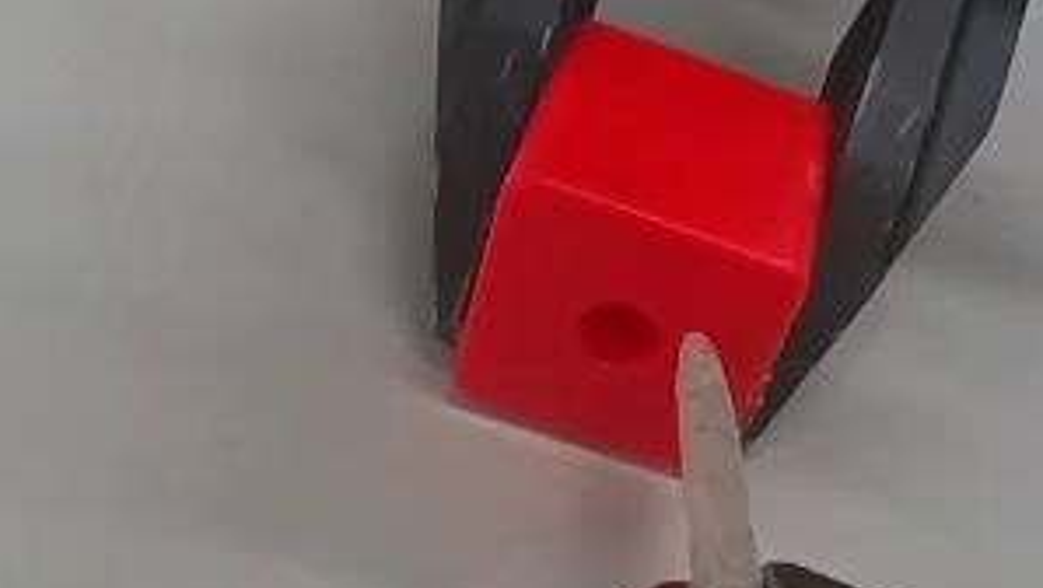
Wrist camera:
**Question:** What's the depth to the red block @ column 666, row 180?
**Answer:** About 12.4 centimeters.

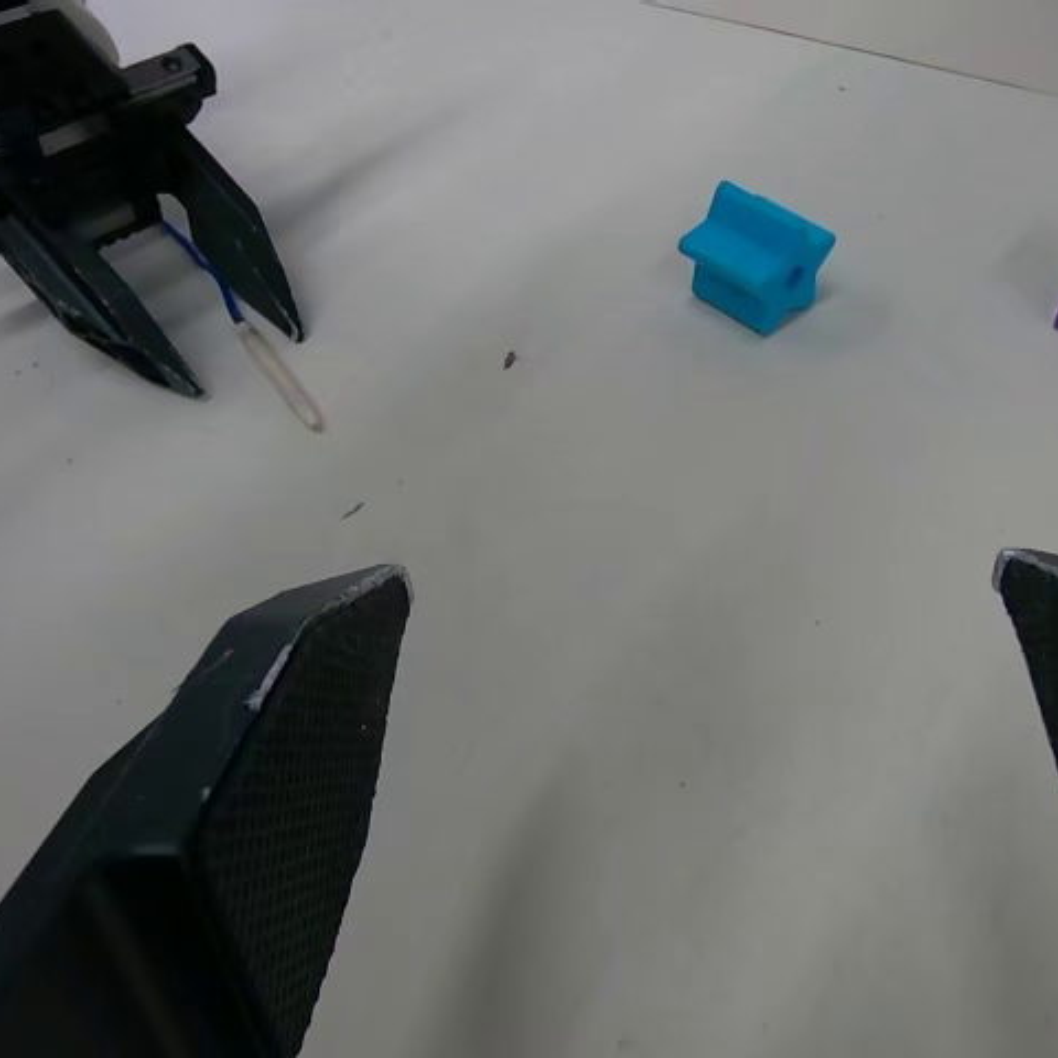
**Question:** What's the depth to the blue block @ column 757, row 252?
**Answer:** About 23.4 centimeters.

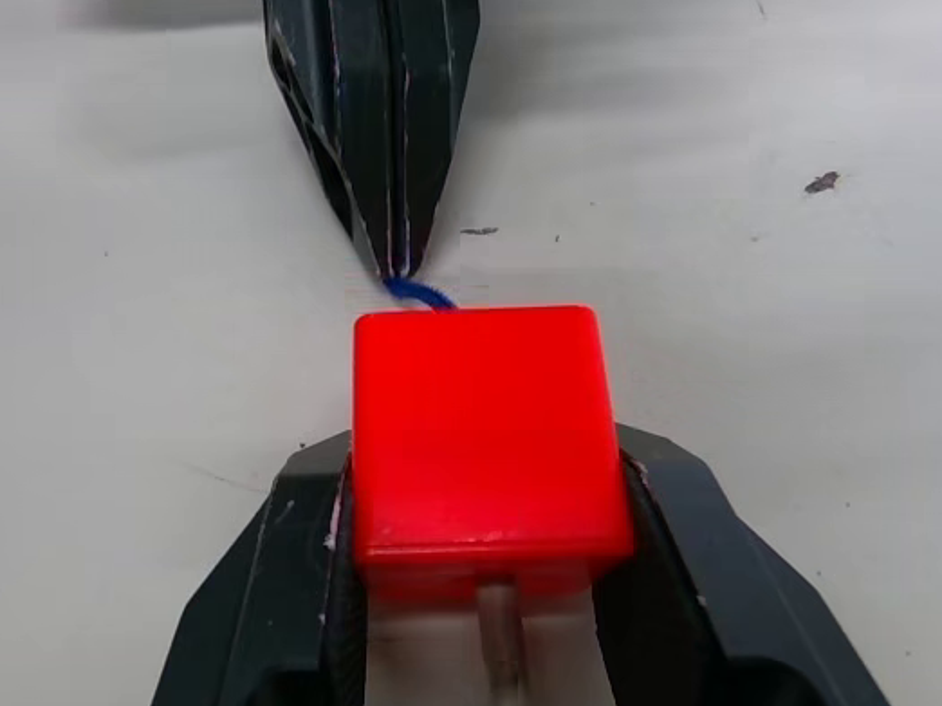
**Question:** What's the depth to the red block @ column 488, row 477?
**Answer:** About 7.5 centimeters.

